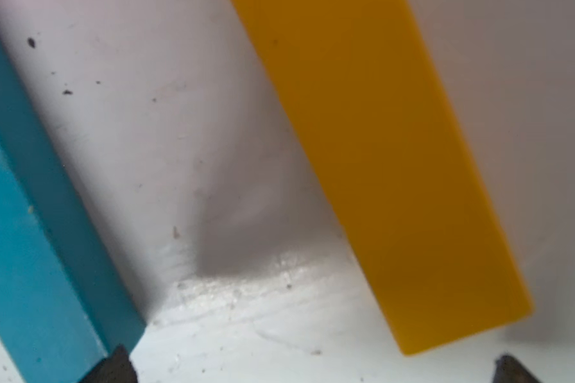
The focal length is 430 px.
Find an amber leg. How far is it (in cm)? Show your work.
Position in the image: (364, 98)
Endpoints: (299, 141), (440, 79)
Span in pixels = √((440 - 299)² + (141 - 79)²) = 154 px
Physical span ≈ 2.8 cm
Depth = focal length × physical span / span in pixels = 430 × 2.8 / 154 = 7.8 cm
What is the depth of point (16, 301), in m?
0.105
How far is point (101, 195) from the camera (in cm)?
11.2
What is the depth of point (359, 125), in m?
0.083
